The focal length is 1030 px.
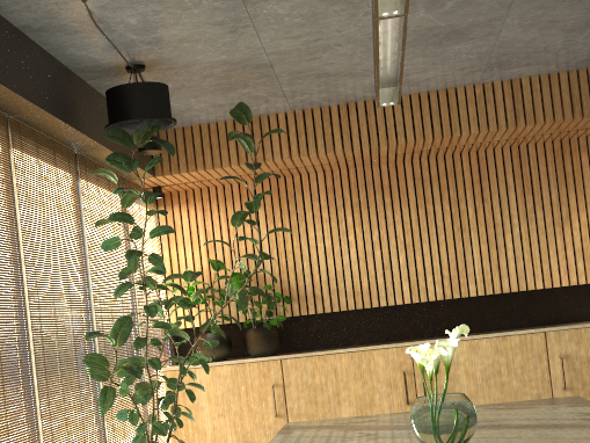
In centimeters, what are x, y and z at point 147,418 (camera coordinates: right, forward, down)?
(-123, 844, 164)

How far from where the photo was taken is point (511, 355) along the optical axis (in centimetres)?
968

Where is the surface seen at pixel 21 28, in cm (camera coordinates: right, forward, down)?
(-164, 615, -116)

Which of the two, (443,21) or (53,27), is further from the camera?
(443,21)

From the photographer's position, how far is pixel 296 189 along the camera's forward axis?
1060 cm

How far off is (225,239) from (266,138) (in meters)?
1.51

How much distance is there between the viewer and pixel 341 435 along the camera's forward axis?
555cm

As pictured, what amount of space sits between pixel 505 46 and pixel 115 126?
3.12 metres

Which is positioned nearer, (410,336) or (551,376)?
(551,376)

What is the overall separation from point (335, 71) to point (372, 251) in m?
2.88

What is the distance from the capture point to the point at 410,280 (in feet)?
34.2

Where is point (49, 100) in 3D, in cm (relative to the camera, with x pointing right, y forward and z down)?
(-158, 658, -78)

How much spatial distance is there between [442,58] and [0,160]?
3.71 meters

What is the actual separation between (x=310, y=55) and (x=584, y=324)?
3.87 m

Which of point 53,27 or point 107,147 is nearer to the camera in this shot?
point 53,27

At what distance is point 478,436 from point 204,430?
531 centimetres

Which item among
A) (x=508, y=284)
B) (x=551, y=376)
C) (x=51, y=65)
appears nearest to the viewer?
(x=51, y=65)

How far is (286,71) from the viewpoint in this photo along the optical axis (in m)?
8.04

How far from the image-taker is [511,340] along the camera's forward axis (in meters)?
9.69

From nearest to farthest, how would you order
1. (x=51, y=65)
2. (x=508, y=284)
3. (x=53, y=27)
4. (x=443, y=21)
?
(x=53, y=27), (x=51, y=65), (x=443, y=21), (x=508, y=284)

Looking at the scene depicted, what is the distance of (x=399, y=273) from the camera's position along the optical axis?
10637mm

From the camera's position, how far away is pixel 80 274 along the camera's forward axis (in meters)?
7.63

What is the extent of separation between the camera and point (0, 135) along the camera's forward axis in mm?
6276
